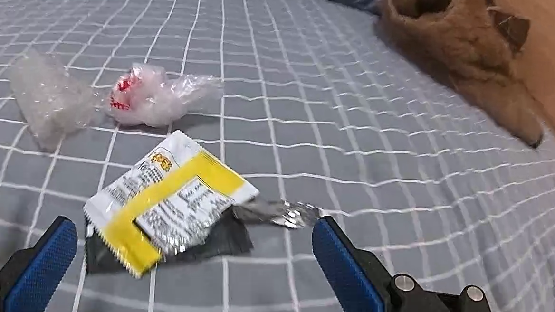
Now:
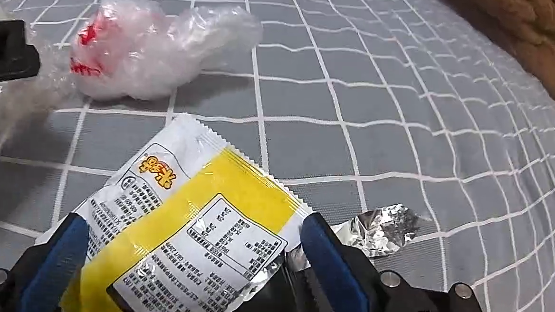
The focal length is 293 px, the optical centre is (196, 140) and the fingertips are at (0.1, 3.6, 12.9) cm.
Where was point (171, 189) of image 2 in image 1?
[169, 171]
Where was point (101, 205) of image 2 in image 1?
[129, 178]
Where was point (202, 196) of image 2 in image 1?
[186, 176]
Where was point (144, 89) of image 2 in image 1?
[154, 120]
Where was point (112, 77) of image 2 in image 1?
[135, 111]
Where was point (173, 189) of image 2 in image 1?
[170, 171]
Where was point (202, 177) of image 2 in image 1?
[186, 166]
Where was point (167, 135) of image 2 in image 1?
[167, 142]
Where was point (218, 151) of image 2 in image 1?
[197, 152]
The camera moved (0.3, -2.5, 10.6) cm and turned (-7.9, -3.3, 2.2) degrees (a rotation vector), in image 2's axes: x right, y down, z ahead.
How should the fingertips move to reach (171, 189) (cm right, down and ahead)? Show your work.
In image 1: (169, 171)
Lens distortion: small
Corrected for the turn = (169, 171) rotated by (7.9, 3.3, -2.2) degrees = (186, 131)
Disparity in y = 131 − 189 = -58 px
Pixels from centre = 131 − 140 = -9 px
Depth = (focal length × move down − pixels from centre × move ahead) / disparity = (293 × (-2.5) − (-9) × 10.6) / (-58) = (-732.5 − (-95.4)) / (-58) = -637.1 / (-58) = 11.0 cm
Right of the camera = (x − centre x) × depth / focal length = (171 − 196) × 11.0 / 293 = -0.9 cm
Down from the camera = (y − centre y) × depth / focal length = (189 − 140) × 11.0 / 293 = 1.8 cm
From the fingertips = (right, down, depth) − fingertips = (-0.9, 1.8, 11.0) − (0.1, 3.6, 12.9) = (-1.0, -1.8, -1.9) cm
Is that point where the fingertips would close? no
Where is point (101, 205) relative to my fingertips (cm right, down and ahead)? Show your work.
In image 1: (129, 178)
Lens distortion: small
Corrected for the turn = (129, 178) rotated by (7.9, 3.3, -2.2) degrees = (148, 139)
Disparity in y = 139 − 205 = -66 px
Pixels from centre = 139 − 140 = -1 px
Depth = (focal length × move down − pixels from centre × move ahead) / disparity = (293 × (-2.5) − (-1) × 10.6) / (-66) = (-732.5 − (-10.6)) / (-66) = -721.9 / (-66) = 10.9 cm
Right of the camera ≈ -3.7 cm
Down from the camera ≈ 2.6 cm
From the fingertips = (right, down, depth) − fingertips = (-3.7, 2.6, 10.9) − (0.1, 3.6, 12.9) = (-3.8, -1.0, -2.0) cm
Is that point where the fingertips would close? maybe
